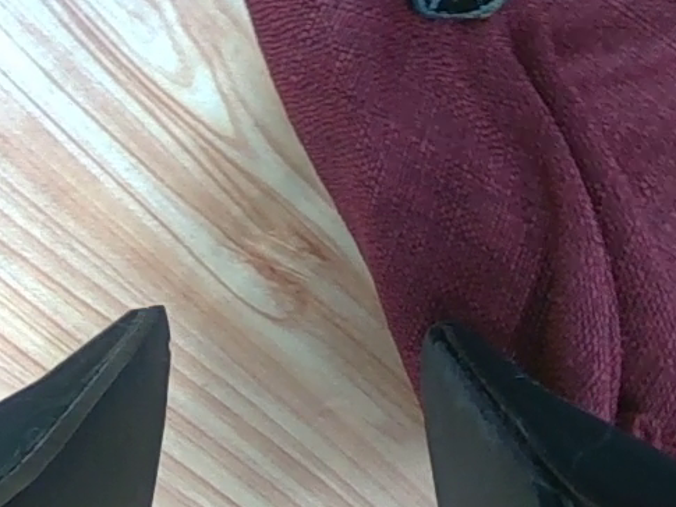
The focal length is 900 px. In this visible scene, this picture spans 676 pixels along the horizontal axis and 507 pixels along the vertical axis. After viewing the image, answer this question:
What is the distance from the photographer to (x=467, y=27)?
153 millimetres

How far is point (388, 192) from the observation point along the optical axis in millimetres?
159

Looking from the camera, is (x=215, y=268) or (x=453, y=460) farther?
(x=215, y=268)

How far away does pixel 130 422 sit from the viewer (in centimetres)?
11.9

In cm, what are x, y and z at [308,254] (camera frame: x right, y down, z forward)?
(-0.6, 0.0, 16.8)

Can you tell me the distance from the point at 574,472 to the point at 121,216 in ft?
0.33

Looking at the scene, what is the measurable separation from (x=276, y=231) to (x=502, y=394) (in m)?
0.07

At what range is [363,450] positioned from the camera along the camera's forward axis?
182 millimetres

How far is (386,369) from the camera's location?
17.7 cm

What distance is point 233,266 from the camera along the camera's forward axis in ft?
0.55

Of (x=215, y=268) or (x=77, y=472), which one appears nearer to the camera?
(x=77, y=472)

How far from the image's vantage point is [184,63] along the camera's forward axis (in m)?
0.15

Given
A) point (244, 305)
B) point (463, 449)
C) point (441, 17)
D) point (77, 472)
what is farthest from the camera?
point (244, 305)

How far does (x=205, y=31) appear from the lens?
154 millimetres

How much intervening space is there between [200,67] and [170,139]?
14 mm

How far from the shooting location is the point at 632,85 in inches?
6.39

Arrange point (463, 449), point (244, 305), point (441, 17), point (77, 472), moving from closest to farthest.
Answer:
point (77, 472)
point (463, 449)
point (441, 17)
point (244, 305)

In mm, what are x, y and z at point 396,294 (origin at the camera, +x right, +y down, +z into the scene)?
(11, 7, 166)

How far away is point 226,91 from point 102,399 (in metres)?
0.07

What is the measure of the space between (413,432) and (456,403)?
0.190 feet

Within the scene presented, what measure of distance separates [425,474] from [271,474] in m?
0.03

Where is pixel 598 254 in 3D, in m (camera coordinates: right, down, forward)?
(0.047, 0.000, 0.164)

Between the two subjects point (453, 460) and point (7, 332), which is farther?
point (7, 332)
